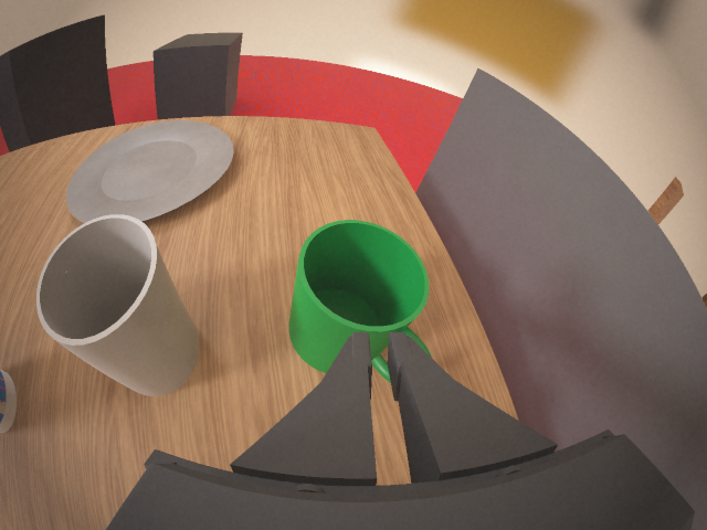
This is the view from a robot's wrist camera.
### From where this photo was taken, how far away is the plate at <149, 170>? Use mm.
Roughly 281 mm

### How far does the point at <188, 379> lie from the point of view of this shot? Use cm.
Roughly 17.0 cm

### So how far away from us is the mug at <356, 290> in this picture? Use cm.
Roughly 24.8 cm

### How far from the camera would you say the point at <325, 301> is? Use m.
Roughly 0.240 m

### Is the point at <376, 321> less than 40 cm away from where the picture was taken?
Yes

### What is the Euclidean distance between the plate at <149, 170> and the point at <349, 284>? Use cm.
Roughly 30.3 cm

